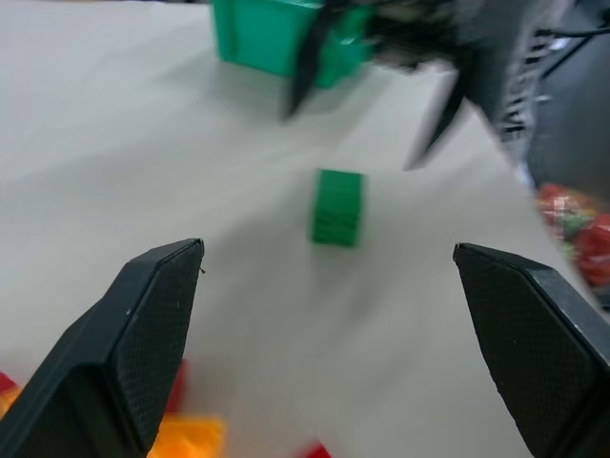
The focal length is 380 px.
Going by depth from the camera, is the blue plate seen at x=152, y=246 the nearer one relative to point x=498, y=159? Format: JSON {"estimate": null}
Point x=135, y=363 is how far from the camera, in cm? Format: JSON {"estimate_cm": 6.2}
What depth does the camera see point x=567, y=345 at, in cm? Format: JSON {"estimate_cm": 6.1}
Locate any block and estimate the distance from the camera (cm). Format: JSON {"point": [337, 208], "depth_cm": 25.6}
